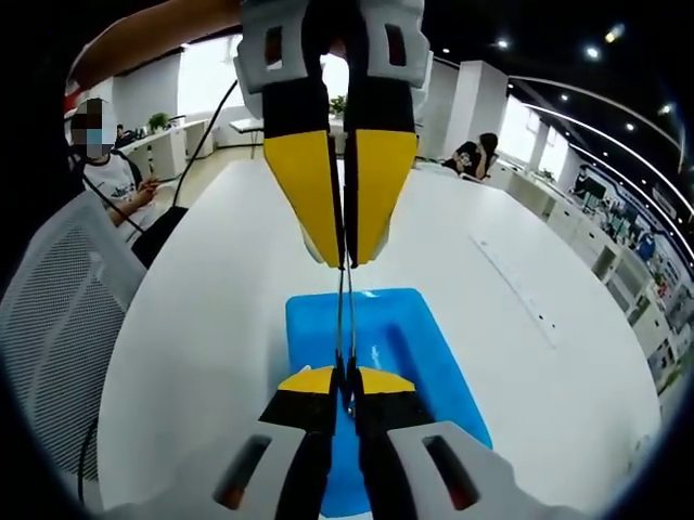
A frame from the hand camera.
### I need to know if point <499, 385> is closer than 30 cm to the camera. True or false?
true

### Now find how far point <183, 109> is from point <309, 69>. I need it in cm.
Estimated: 514.2 cm.

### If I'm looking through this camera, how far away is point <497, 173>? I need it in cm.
The depth is 254.8 cm.

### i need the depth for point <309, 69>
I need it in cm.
Around 5.8 cm.

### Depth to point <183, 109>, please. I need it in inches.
Roughly 109.6 in from the viewpoint.

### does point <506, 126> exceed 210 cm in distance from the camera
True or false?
true

